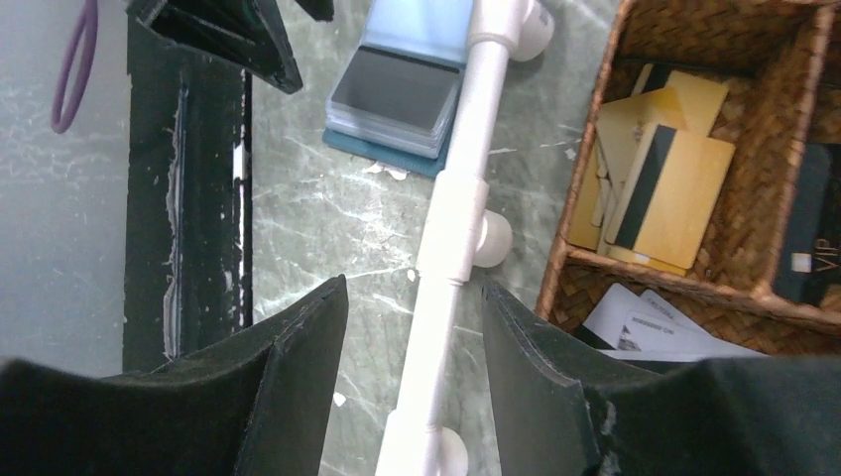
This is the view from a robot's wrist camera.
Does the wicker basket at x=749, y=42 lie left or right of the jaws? right
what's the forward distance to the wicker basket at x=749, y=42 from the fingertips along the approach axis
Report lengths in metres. 0.169
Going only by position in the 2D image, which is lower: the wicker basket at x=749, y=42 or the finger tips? the finger tips
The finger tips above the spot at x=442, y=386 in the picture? yes
